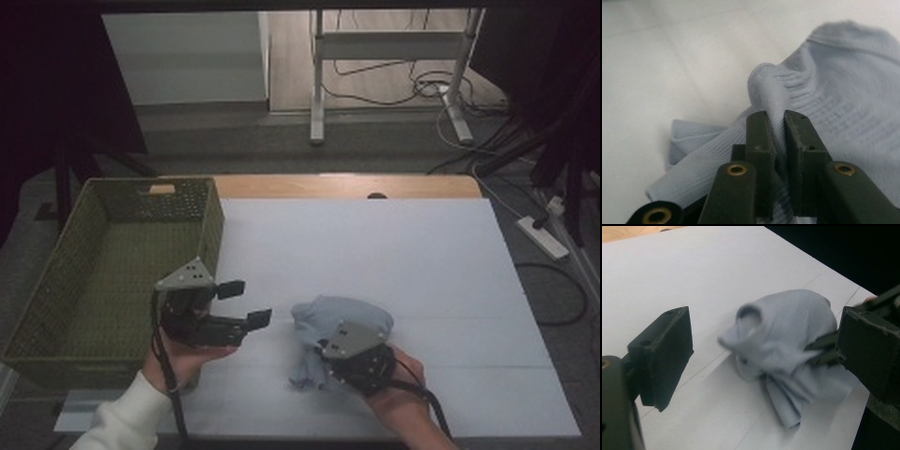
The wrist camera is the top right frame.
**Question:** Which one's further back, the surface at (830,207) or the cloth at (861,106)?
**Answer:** cloth at (861,106)

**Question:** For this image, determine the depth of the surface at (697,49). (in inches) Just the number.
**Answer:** 8.5

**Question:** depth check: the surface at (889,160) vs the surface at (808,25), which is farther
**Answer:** surface at (808,25)

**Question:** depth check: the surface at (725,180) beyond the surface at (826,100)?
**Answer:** No.

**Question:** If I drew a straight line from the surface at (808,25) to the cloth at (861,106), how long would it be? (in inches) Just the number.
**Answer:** 5.3

